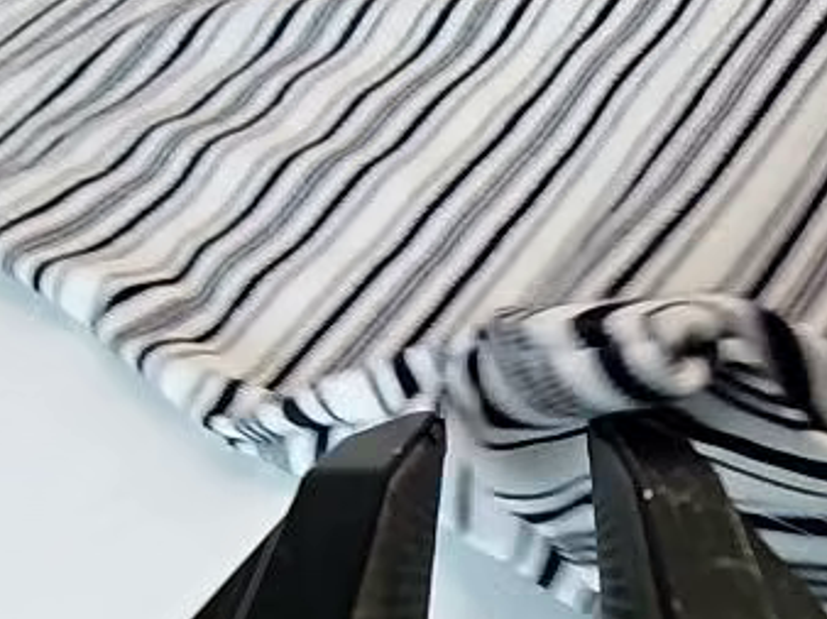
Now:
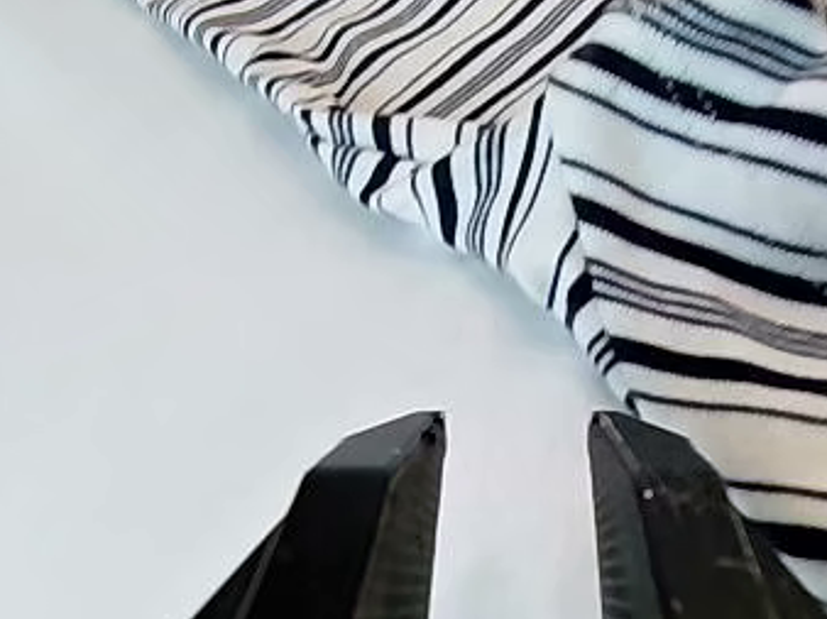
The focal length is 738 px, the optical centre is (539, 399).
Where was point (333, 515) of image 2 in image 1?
on the gripper
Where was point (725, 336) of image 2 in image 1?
hidden
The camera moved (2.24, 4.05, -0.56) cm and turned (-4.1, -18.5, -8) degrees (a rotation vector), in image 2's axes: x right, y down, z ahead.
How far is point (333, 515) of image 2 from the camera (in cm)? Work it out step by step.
Same point in image 1: it moves with the camera, so can't triangulate
Estimated depth ~ 6.9 cm
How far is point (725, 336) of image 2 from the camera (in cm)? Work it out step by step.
Same point in image 1: hidden, so can't triangulate
Estimated depth ~ 11.8 cm
